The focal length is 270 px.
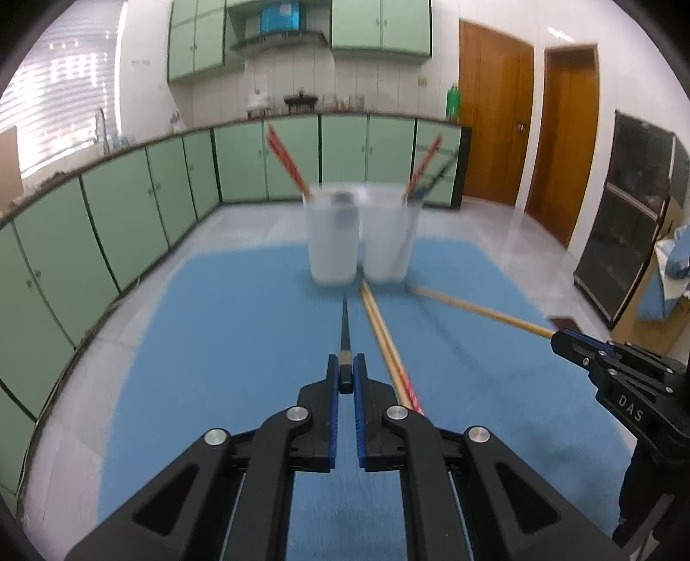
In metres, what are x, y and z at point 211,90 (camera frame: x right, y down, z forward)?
(-1.373, -2.093, 1.861)

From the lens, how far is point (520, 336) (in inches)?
11.49

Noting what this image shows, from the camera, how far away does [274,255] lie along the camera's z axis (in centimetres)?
43.5

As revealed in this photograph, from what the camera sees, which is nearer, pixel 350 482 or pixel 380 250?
pixel 350 482

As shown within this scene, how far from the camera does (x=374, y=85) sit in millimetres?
1886

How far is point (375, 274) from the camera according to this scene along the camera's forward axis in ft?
1.213

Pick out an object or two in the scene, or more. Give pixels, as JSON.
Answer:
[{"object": "thin black chopstick", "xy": [345, 328]}]

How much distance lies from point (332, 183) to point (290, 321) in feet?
6.431

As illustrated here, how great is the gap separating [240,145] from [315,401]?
7.626 feet

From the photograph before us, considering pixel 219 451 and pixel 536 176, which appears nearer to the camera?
pixel 219 451

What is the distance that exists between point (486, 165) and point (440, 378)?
283.9 centimetres

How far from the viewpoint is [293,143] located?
1828 mm

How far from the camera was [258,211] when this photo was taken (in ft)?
6.646

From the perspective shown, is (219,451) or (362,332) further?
(362,332)

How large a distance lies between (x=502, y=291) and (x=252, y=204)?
2.225m

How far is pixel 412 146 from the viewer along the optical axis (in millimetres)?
1786

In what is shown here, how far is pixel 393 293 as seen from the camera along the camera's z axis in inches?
14.11

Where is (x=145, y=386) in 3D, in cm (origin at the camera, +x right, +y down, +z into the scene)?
(-22.2, 10.3, 21.8)
